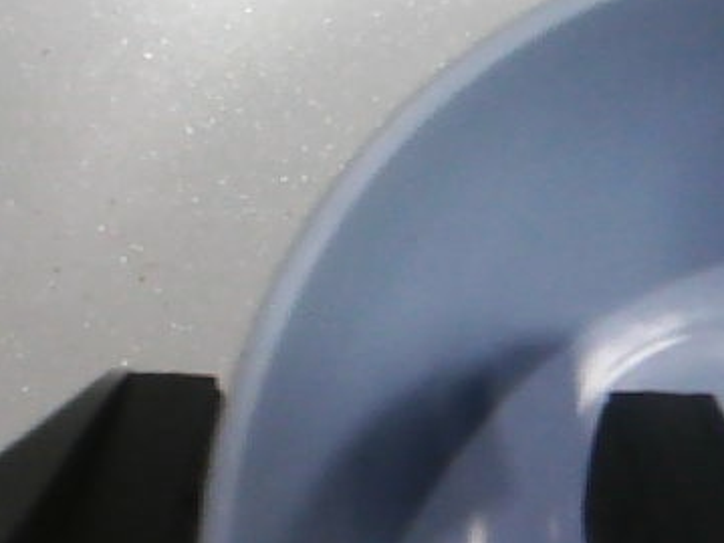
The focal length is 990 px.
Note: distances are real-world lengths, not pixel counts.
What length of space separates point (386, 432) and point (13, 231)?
0.073m

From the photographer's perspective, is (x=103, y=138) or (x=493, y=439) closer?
(x=493, y=439)

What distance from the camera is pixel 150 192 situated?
0.160 meters

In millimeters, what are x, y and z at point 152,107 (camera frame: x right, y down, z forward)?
(-34, -27, 162)

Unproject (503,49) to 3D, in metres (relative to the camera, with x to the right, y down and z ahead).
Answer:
(0.015, -0.024, 0.104)

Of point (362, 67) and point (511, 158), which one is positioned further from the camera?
point (362, 67)

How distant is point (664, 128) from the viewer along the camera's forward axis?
12.3cm

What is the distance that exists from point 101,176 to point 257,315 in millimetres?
34

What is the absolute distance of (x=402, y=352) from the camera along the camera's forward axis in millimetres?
125

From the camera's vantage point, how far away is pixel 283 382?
4.24 inches

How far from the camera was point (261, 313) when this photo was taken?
15.6 cm

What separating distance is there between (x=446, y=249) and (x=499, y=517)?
0.141ft

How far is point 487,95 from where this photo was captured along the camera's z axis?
0.352 ft

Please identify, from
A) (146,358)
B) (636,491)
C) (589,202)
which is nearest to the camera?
(636,491)

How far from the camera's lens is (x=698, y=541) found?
0.088 meters

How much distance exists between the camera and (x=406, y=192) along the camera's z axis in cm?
11.2

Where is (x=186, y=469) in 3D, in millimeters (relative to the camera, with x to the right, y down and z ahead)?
(-17, 19, 99)

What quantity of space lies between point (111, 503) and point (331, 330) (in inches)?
1.23

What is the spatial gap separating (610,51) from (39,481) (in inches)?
2.85

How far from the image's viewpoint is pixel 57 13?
0.540ft

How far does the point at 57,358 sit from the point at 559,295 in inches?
3.10

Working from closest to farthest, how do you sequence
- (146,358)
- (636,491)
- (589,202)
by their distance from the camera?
(636,491) < (589,202) < (146,358)
